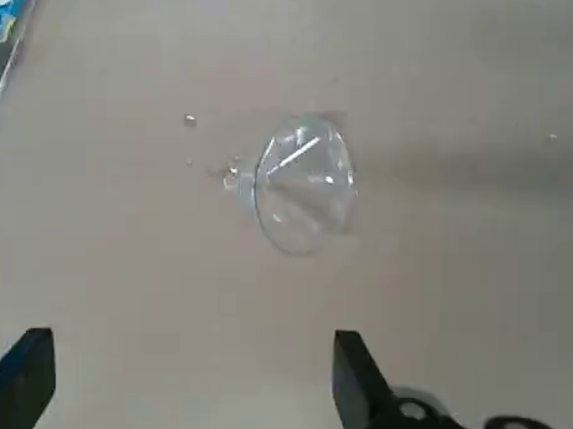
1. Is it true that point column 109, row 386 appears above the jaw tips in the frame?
no
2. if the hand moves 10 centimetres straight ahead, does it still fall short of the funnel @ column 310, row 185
yes
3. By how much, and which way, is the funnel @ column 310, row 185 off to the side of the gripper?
right by 8.3 centimetres
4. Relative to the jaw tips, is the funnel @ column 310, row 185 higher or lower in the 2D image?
higher
